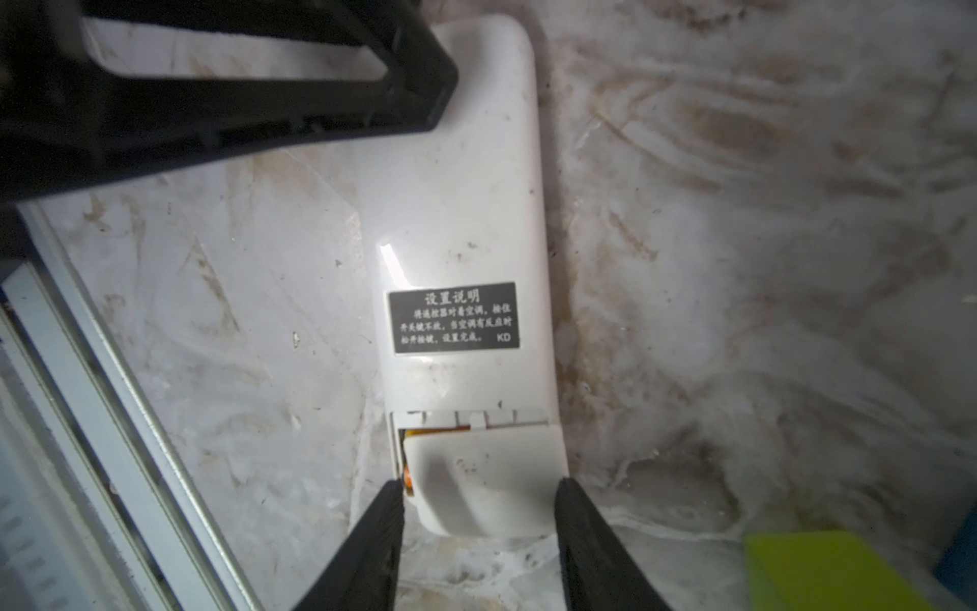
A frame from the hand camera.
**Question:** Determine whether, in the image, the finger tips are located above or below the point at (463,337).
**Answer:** below

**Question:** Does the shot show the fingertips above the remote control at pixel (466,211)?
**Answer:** no

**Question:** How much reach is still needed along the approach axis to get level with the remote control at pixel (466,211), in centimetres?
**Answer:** 3

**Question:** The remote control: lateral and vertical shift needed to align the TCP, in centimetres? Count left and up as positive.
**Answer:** +0, +7

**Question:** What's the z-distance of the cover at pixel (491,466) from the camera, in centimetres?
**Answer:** 10

